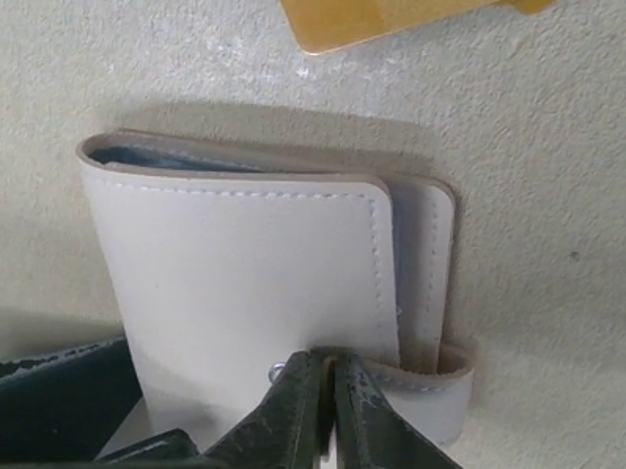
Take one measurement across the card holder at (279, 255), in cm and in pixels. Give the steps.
True size ≈ 7.8 cm
Edges: (115, 290), (447, 285)
Size in pixels = sqrt((447 - 115)^2 + (290 - 285)^2) = 332 px
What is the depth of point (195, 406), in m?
0.172
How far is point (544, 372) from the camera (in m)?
0.151
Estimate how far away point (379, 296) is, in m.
0.142
